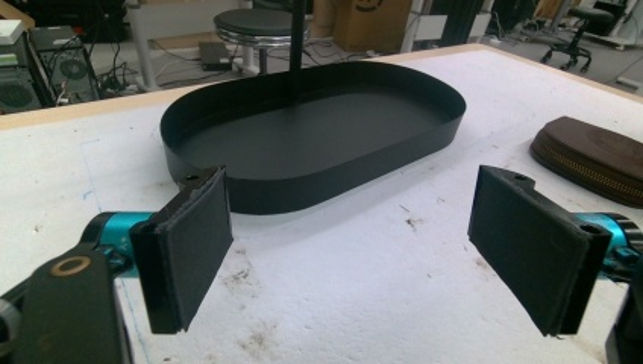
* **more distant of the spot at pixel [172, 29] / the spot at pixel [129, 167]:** the spot at pixel [172, 29]
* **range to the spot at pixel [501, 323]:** 176 millimetres
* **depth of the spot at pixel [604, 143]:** 298 millimetres
